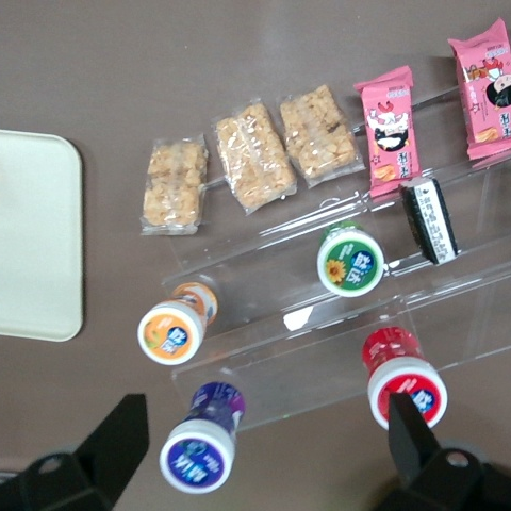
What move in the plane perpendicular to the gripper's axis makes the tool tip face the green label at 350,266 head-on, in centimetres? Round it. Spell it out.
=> five centimetres right, then two centimetres up
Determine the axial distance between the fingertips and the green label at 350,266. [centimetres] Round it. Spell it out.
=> nineteen centimetres
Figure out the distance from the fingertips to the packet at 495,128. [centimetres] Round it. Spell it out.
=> thirty-eight centimetres
